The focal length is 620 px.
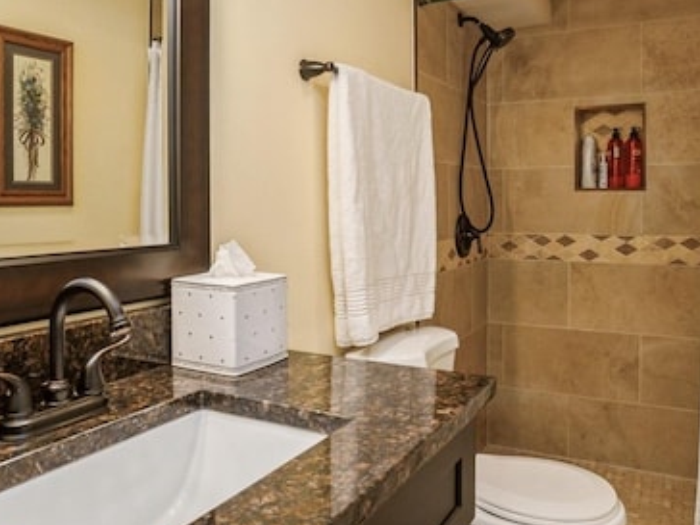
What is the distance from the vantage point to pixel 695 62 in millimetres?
2573

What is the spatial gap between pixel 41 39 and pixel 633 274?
254cm

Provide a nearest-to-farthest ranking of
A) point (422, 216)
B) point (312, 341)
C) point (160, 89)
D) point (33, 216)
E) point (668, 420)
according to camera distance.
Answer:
point (33, 216), point (160, 89), point (312, 341), point (422, 216), point (668, 420)

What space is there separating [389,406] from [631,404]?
7.24 feet

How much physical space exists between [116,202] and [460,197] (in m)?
1.79

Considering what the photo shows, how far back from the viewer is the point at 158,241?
1.23 metres

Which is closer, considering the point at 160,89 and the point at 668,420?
the point at 160,89

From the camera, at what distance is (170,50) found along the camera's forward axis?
121 cm

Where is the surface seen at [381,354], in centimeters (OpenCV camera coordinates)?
(9, 26, 182)

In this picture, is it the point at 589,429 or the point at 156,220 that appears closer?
the point at 156,220

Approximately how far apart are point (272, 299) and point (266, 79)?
57 cm

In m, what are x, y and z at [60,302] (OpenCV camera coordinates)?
(-0.44, 0.06, 0.95)

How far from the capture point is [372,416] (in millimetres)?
959

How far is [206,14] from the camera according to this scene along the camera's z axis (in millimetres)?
1281

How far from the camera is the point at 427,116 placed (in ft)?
6.74

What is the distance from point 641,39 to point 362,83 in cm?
167

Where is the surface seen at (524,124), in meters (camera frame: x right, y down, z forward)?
(0.84, -0.67, 2.93)

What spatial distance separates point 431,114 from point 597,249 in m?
1.10

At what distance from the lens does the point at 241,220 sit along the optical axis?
144 centimetres

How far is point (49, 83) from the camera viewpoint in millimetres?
1030

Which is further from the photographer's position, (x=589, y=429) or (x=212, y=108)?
(x=589, y=429)

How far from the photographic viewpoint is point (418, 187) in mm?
2016

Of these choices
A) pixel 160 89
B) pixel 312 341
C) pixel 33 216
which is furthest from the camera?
pixel 312 341
